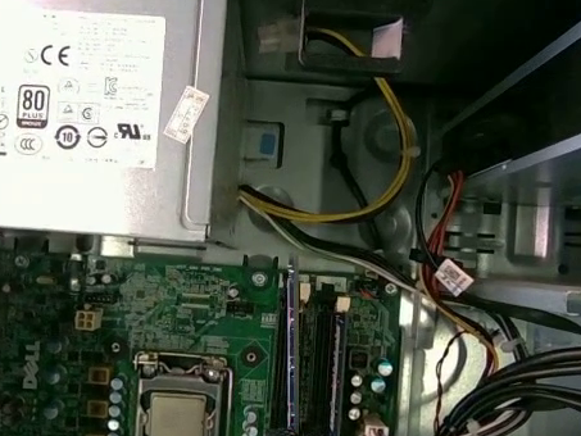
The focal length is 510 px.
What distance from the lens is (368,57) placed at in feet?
0.488

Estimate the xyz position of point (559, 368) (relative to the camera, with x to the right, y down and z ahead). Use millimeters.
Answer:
(109, 61, 207)

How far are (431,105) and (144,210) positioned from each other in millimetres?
206

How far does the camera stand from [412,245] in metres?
0.291

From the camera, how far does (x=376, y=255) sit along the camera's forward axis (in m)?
0.279

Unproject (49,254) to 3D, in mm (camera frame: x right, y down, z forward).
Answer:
(-134, 20, 275)

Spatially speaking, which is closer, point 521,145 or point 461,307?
point 521,145

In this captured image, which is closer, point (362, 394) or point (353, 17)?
point (353, 17)

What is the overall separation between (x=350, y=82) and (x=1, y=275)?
22.1 centimetres

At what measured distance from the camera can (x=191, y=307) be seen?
0.276m

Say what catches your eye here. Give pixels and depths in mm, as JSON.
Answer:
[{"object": "processor socket", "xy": [175, 422], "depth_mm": 265}, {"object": "power supply", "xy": [26, 80], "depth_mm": 140}]

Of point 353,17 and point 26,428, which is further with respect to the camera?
point 26,428

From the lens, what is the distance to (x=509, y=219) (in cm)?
29.5

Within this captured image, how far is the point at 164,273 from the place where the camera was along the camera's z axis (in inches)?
10.92

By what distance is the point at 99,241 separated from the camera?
0.280m

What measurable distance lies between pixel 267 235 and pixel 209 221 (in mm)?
150

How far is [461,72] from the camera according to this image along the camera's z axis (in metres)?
0.251

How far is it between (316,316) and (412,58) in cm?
13.6
